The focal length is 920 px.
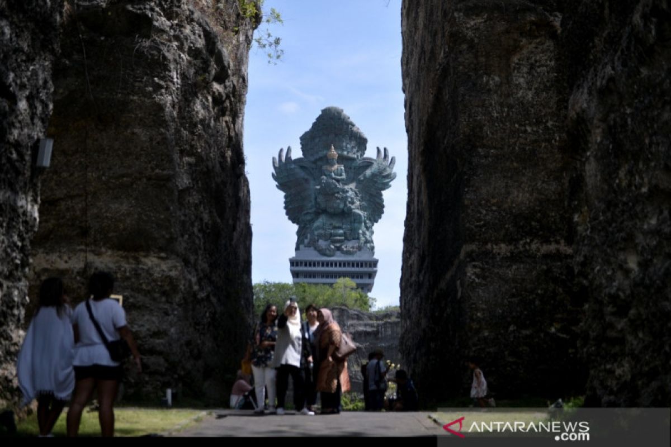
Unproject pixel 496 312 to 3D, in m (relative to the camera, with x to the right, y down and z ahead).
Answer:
(2.50, 1.38, 14.30)

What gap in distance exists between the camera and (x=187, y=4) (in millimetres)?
15930

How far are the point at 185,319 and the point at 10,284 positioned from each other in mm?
5827

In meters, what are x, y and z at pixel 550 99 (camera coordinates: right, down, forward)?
(3.54, -2.05, 15.22)

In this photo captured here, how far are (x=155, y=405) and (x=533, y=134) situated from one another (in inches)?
287

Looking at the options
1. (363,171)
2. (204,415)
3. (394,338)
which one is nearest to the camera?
(204,415)

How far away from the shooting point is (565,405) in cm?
995

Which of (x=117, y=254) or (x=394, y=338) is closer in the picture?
(x=117, y=254)

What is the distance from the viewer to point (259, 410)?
472 inches

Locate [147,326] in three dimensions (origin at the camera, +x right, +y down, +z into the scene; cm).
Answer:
(-284, 156, 1396)

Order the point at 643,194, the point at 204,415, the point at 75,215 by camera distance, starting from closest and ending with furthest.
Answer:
the point at 643,194 → the point at 204,415 → the point at 75,215

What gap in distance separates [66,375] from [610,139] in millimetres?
5017

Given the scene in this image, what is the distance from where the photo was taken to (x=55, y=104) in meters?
14.2

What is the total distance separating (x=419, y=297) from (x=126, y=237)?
350 inches

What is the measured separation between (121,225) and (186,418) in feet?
16.3

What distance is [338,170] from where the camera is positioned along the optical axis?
7488 centimetres

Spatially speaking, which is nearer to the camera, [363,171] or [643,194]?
[643,194]

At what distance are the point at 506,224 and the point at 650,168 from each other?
24.9ft

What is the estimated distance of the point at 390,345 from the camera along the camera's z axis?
132ft

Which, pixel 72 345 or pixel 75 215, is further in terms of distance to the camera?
pixel 75 215

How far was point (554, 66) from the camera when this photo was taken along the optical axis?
15.2m

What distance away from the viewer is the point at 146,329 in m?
13.9

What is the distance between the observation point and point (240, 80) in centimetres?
2056
